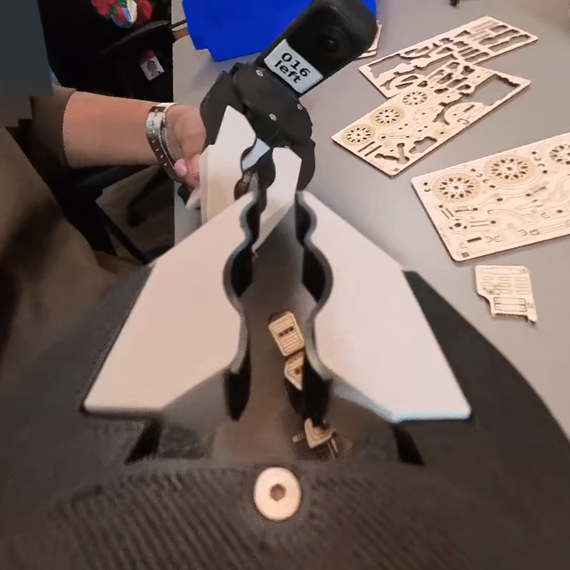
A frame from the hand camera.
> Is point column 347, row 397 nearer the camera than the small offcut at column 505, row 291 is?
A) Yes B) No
A) Yes
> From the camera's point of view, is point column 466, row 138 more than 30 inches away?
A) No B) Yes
A) No
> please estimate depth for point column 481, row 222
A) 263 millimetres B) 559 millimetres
A) 263 millimetres
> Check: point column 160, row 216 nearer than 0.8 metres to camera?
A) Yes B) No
B) No
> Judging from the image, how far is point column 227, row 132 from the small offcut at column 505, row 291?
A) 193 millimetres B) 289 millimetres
A) 193 millimetres
